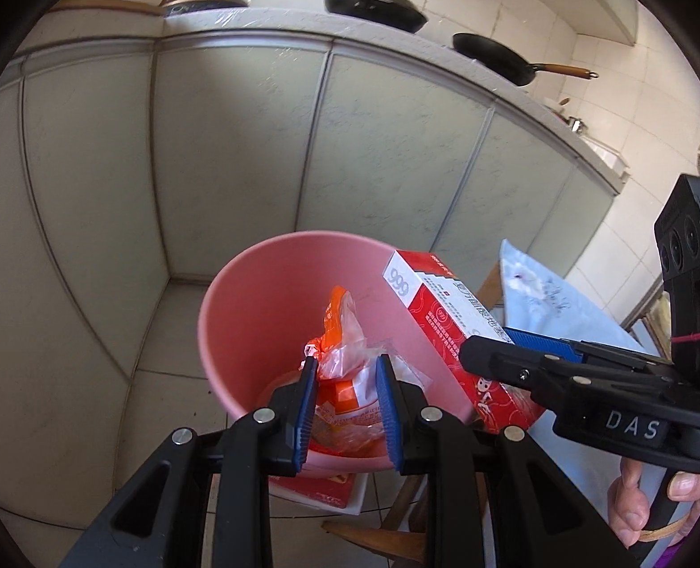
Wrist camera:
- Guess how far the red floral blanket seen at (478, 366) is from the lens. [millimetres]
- I can't spot any red floral blanket.
